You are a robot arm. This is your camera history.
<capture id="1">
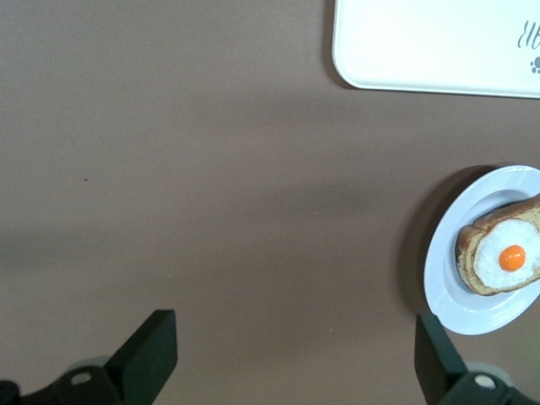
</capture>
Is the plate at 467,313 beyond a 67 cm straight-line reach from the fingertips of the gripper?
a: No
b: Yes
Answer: a
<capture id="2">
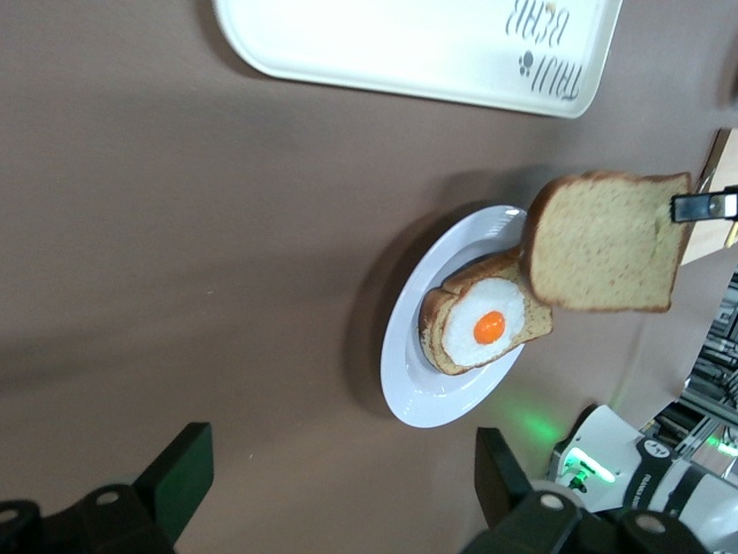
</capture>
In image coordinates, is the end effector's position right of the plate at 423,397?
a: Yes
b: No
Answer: b
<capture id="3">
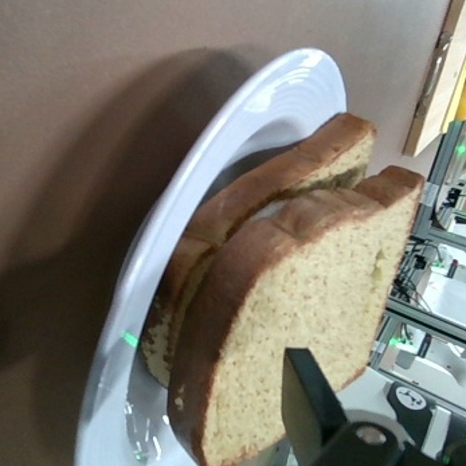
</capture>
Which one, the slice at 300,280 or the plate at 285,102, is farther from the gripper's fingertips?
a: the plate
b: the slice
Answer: a
